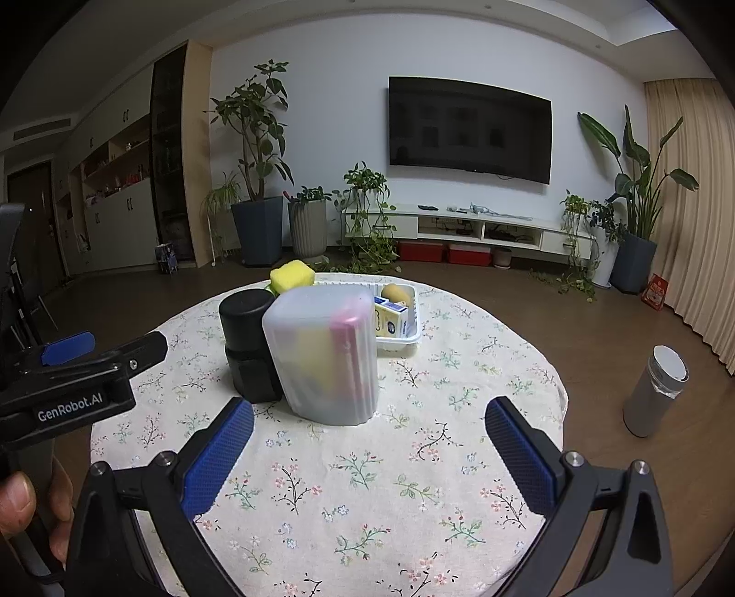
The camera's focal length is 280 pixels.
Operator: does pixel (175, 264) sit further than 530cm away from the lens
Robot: nope
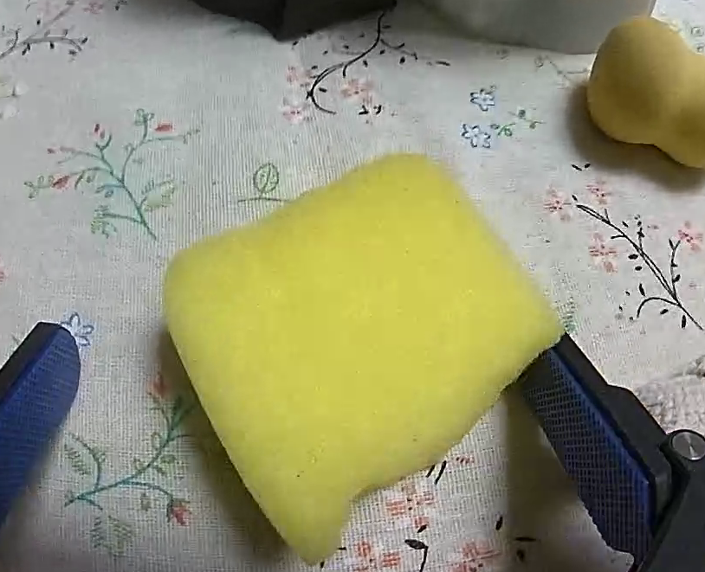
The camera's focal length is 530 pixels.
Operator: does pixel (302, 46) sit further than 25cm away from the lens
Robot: nope
